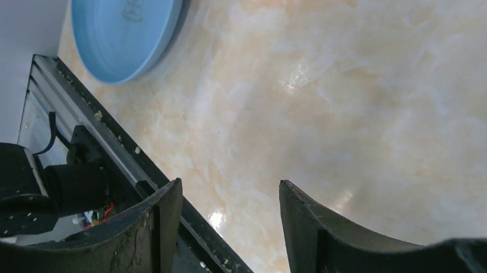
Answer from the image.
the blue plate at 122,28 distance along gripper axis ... 9.2 inches
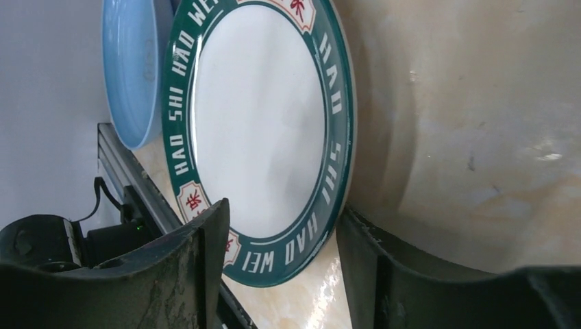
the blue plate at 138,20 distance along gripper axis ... 10.4 inches
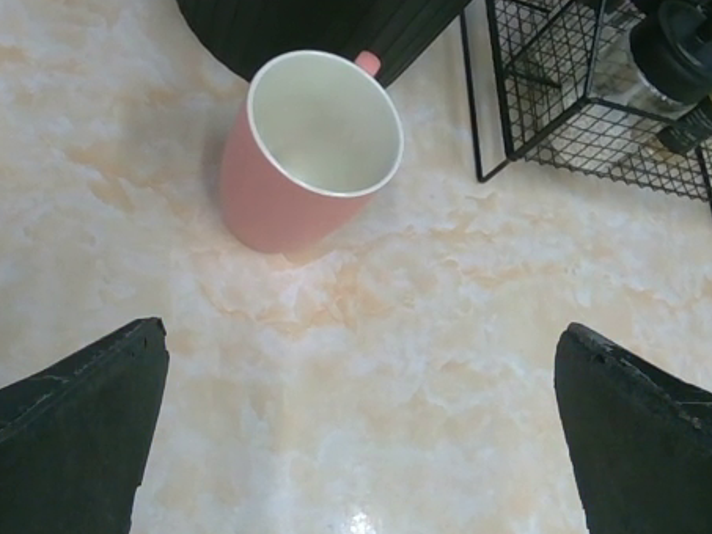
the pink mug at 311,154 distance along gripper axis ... 9.2 inches
